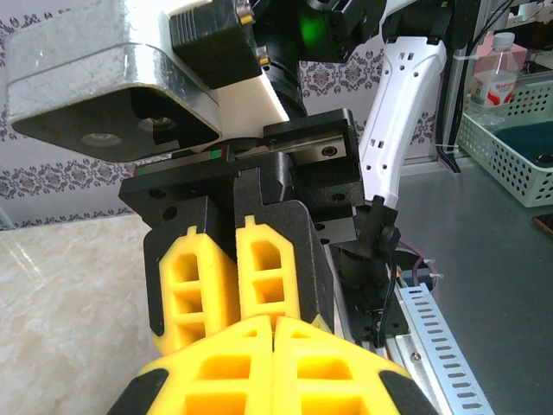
**With the white basket at pixel (529, 181) as the reference, is the bottle down or up on screen?**
up

**Is the bottle too wide to go between the gripper's fingers at their full opening of 10 centimetres?**
no

